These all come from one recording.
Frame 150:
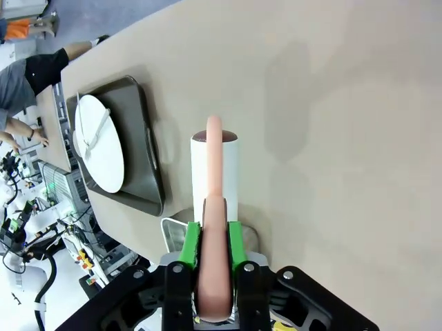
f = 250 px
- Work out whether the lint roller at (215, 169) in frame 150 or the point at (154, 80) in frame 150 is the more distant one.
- the point at (154, 80) in frame 150
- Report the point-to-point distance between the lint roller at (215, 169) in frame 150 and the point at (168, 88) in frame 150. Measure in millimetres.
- 273mm
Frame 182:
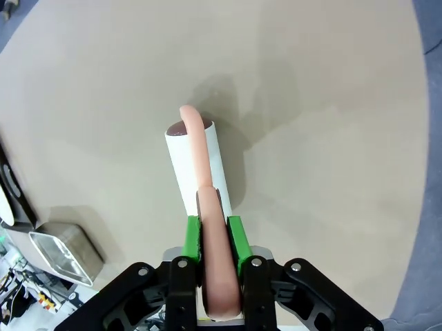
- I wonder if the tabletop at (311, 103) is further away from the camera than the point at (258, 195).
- nope
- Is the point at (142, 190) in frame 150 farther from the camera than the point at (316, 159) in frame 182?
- yep
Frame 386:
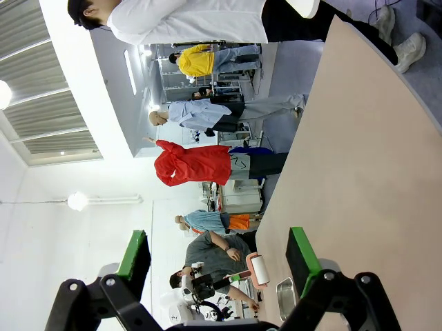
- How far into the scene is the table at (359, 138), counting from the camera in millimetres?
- 382mm
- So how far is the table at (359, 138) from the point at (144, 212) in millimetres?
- 6158mm
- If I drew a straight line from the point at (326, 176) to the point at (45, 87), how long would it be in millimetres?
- 4128mm
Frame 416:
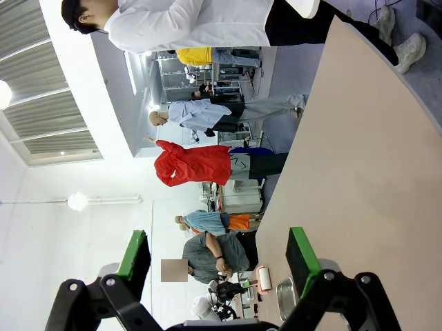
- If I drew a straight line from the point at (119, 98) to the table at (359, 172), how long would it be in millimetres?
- 3676mm
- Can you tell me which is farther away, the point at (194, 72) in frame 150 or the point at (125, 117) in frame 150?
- the point at (125, 117) in frame 150
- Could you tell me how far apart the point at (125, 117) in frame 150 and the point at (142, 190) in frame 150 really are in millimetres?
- 169mm
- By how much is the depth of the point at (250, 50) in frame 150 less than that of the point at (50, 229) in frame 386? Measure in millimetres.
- 4023mm
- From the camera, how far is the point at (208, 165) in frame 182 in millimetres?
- 185mm
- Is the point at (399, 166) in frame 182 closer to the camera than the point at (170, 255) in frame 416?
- yep
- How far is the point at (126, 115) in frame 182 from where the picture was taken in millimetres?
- 263mm
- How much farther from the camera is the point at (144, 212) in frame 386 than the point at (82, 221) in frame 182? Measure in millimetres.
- 5632mm
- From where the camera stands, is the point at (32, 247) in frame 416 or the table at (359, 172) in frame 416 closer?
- the table at (359, 172) in frame 416
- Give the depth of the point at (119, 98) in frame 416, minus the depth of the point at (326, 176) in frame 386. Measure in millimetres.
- 2921mm
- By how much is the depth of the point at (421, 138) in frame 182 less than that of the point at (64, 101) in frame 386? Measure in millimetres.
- 3171mm
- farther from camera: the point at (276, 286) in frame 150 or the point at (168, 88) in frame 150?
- the point at (168, 88) in frame 150
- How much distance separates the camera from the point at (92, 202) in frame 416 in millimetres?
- 5241mm
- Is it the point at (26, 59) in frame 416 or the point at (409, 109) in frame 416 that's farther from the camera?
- the point at (26, 59) in frame 416
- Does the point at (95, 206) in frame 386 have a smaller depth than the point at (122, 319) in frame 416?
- nope
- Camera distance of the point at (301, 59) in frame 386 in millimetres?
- 2444mm
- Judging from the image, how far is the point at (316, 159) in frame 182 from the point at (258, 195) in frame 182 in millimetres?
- 71mm
